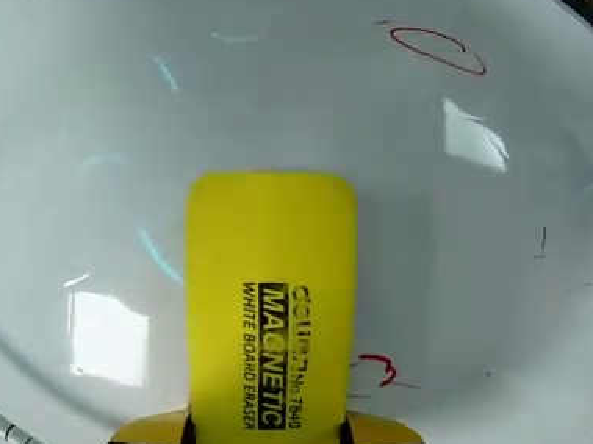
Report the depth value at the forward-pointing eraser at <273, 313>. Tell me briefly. I'd estimate 8.2 cm.
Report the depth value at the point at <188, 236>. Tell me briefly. I'd estimate 8.4 cm.
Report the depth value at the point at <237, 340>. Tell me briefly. I'd estimate 8.0 cm.
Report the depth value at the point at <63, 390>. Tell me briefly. I'd estimate 10.1 cm.
